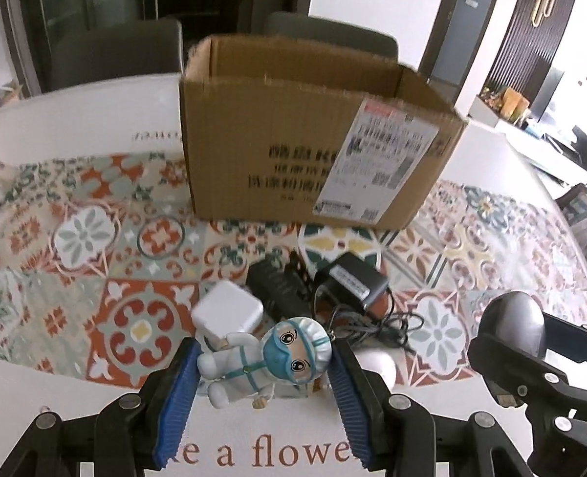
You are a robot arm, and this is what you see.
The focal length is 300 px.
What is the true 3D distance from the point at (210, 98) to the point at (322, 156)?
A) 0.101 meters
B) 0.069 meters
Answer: A
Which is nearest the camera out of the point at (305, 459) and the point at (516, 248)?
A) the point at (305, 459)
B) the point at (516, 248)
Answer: A
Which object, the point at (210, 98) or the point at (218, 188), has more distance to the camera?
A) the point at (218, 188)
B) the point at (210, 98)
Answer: A
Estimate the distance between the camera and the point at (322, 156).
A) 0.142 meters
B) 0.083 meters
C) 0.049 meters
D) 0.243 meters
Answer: D
